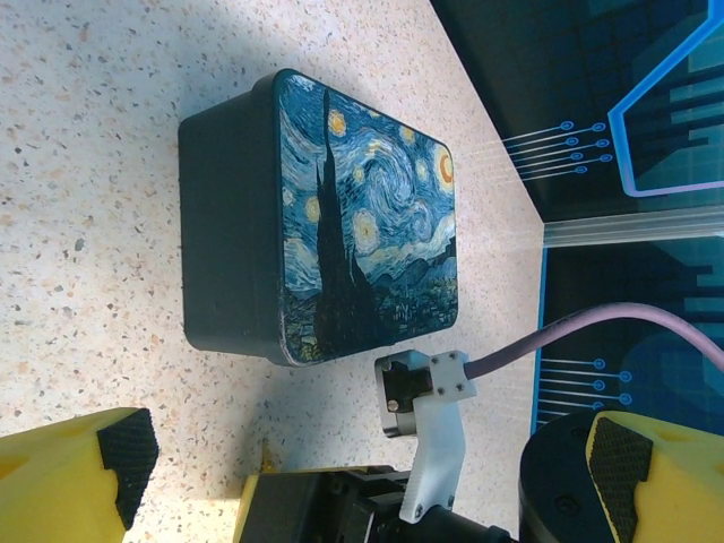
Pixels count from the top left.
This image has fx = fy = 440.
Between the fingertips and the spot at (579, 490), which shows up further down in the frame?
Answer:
the spot at (579, 490)
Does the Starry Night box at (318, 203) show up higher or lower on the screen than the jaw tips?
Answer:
higher
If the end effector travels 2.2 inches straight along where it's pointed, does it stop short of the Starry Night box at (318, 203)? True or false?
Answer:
true
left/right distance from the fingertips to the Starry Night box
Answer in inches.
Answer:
0.9 inches left
